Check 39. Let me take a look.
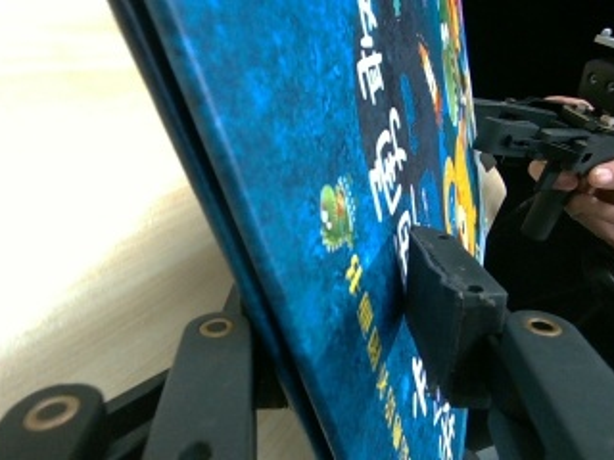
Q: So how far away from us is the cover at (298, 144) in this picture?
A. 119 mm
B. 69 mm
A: B. 69 mm
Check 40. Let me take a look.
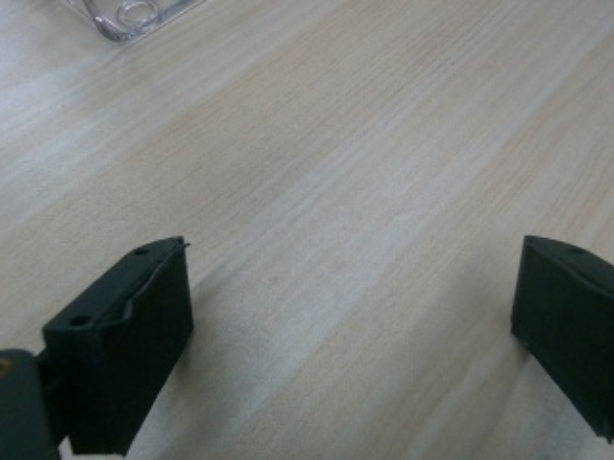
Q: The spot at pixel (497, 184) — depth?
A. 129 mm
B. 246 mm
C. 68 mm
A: A. 129 mm
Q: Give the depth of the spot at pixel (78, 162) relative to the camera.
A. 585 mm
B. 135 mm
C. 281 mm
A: B. 135 mm
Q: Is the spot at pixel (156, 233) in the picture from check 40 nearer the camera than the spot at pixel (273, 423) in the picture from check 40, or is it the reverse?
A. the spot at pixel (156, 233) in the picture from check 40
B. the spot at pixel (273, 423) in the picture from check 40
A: B. the spot at pixel (273, 423) in the picture from check 40
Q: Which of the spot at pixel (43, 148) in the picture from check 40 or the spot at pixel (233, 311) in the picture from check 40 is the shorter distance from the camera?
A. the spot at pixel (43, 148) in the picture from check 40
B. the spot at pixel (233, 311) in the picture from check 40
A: B. the spot at pixel (233, 311) in the picture from check 40
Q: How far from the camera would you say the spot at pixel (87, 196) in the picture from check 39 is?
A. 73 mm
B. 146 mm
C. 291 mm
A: B. 146 mm
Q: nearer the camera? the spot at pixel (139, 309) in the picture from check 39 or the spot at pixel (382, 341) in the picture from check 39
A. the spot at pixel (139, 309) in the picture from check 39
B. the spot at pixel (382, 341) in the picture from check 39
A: B. the spot at pixel (382, 341) in the picture from check 39
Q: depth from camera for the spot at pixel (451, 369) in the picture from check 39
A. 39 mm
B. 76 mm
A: B. 76 mm
